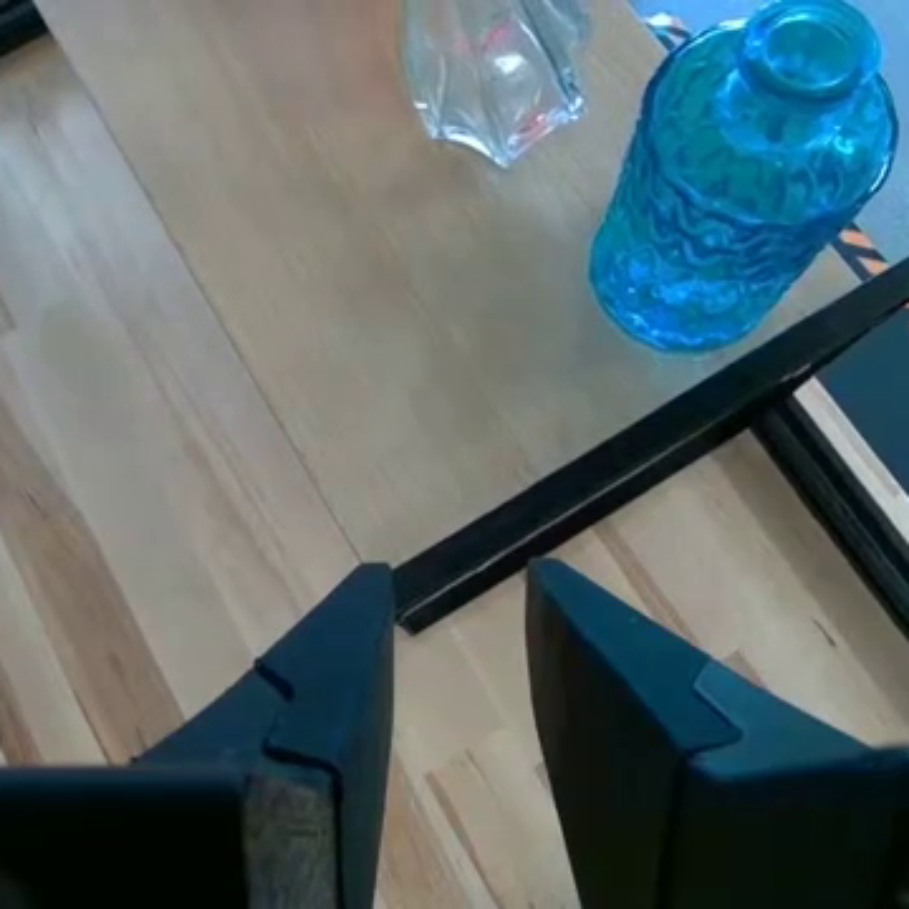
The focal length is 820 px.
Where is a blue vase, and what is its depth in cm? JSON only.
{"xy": [766, 130], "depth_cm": 19.0}
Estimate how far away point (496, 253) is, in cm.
29.4
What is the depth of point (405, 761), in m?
0.39
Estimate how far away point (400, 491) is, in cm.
27.6
